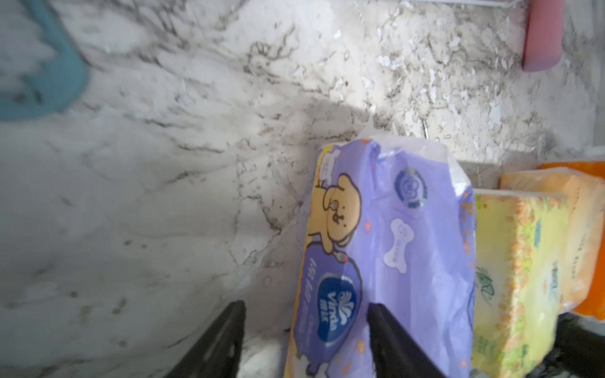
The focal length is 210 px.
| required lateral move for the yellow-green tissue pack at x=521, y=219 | right |
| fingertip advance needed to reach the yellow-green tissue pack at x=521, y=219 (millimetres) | 51 |
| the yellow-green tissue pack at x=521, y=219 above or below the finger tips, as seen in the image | above |
